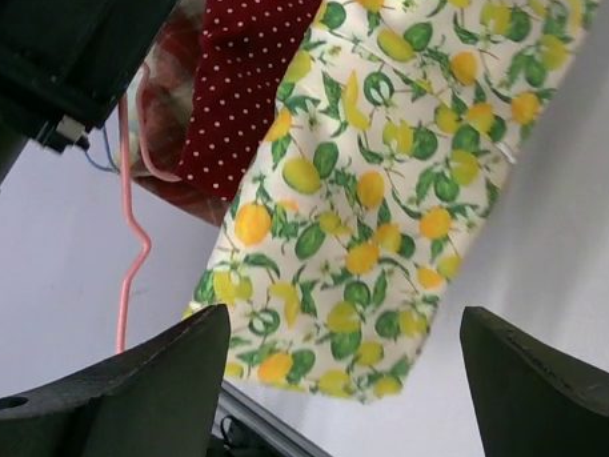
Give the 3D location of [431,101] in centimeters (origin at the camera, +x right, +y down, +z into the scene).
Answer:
(8.3, -8.3, 33.6)

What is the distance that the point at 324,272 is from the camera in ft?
1.114

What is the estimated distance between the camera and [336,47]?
0.309m

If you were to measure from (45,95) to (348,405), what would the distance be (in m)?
0.545

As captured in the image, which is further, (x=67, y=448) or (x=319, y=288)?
(x=319, y=288)

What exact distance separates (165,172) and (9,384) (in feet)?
2.114

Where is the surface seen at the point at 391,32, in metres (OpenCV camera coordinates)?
(0.053, -0.119, 0.314)

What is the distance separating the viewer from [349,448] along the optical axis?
0.656 m

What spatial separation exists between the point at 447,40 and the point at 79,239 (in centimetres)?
70.5

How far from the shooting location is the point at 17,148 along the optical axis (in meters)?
0.253

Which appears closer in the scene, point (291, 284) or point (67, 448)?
point (67, 448)

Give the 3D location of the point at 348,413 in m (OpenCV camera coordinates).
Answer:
(0.057, 0.237, 0.663)

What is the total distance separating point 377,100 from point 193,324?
9.37 inches

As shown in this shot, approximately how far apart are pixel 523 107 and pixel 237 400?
1.753 ft

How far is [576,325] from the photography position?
45.2 centimetres

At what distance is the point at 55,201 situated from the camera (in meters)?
0.819

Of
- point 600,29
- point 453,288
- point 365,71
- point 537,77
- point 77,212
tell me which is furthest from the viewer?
point 77,212

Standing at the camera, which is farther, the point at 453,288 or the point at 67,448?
the point at 453,288

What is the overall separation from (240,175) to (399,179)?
115mm

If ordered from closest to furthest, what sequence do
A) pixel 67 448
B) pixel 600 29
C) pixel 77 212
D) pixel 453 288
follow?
pixel 67 448 → pixel 600 29 → pixel 453 288 → pixel 77 212

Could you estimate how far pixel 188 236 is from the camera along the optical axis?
38.16 inches

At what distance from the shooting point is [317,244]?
33.0 centimetres

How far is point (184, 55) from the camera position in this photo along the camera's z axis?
16.76 inches
